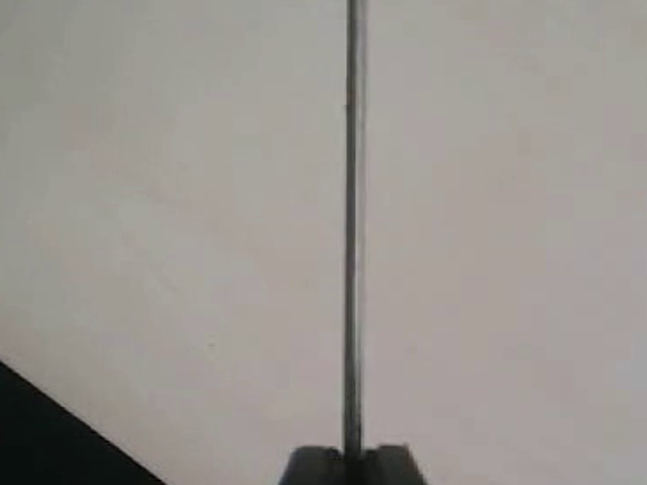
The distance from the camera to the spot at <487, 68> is 21.8 cm.
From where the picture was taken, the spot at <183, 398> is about 25.5 cm away.
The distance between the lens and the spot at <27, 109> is 25.3 cm.
